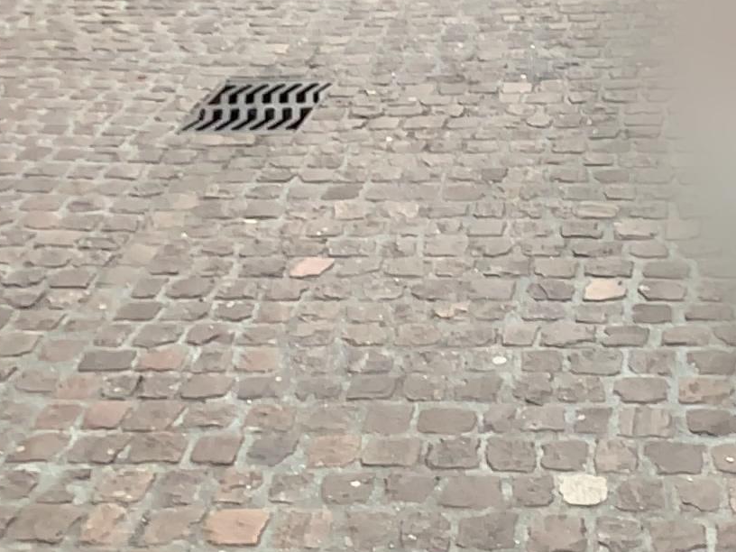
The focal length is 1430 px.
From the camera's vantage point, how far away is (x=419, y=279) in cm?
315

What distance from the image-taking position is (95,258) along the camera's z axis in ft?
11.1

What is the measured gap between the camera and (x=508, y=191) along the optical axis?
355 centimetres

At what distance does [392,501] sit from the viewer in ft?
7.95

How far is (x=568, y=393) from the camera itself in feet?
8.75

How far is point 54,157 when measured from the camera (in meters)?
4.01

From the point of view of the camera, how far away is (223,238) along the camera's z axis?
11.3 feet

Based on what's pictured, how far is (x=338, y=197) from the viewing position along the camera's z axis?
11.8 ft

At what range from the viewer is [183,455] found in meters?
2.62
